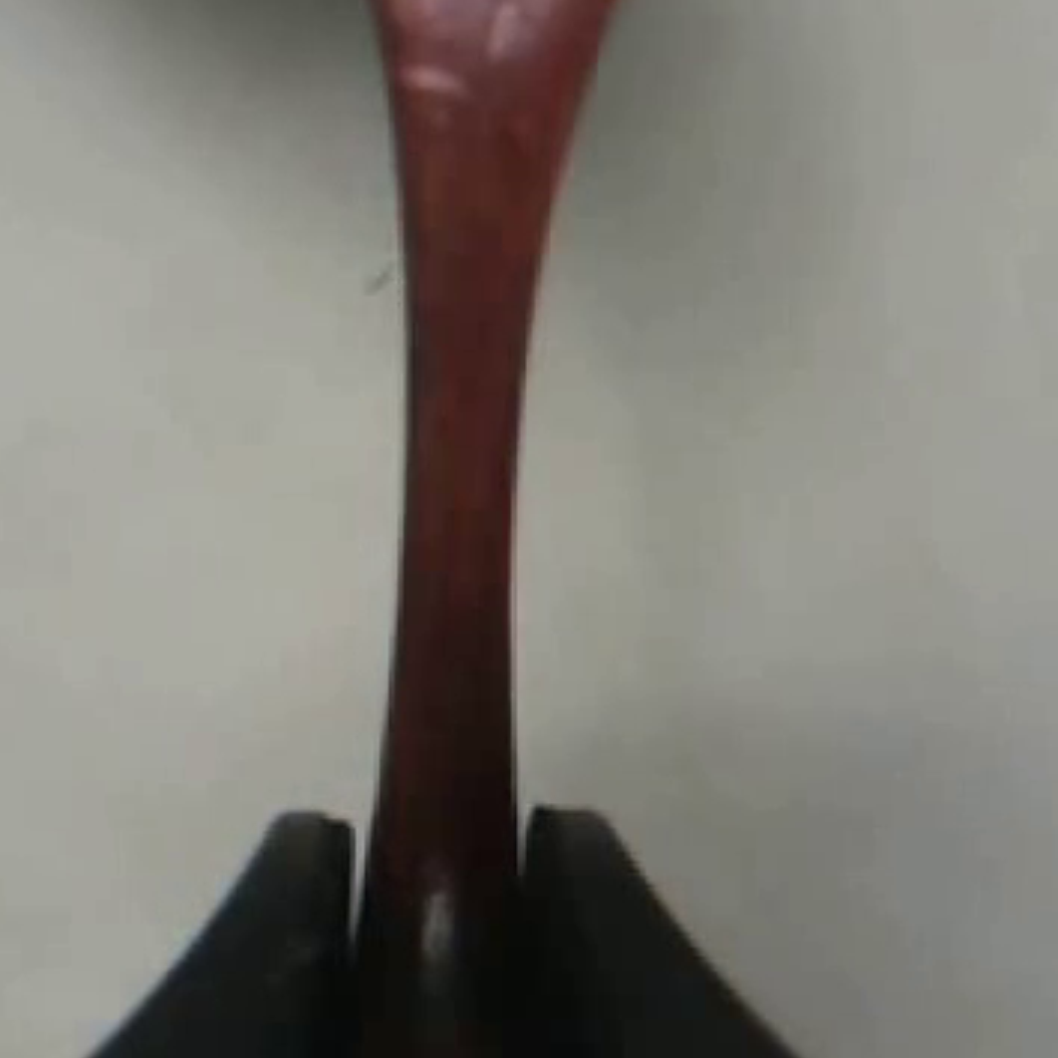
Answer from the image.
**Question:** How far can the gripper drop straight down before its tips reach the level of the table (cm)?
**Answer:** 11.4

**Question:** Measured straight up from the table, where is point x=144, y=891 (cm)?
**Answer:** 0.0

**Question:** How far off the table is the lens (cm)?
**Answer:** 19.0

